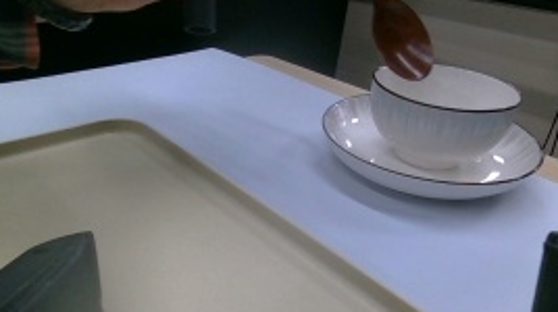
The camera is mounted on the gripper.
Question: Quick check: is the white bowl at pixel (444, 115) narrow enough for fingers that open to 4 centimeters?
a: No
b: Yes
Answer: a: No

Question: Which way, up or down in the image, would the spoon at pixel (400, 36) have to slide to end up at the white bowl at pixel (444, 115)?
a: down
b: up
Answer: a: down

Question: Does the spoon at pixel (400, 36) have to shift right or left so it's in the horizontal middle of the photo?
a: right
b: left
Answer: b: left

